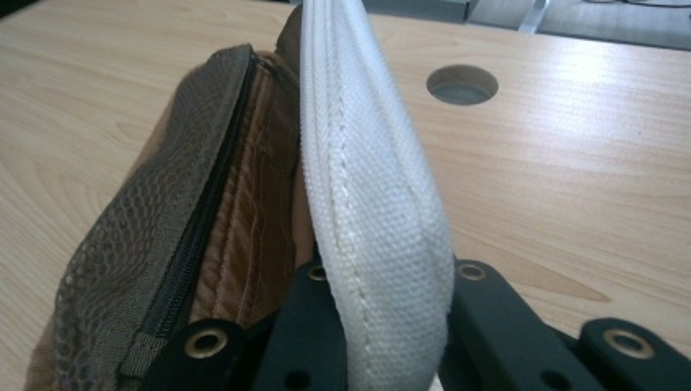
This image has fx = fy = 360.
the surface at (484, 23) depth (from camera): 145 cm.
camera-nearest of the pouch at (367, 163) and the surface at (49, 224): The pouch at (367, 163).
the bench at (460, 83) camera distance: 26 cm.
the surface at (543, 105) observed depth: 23 cm.
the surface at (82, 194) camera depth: 23 cm.
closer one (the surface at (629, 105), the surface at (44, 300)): The surface at (44, 300).
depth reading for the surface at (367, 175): 7 cm.
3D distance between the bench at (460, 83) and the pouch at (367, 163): 22 cm.
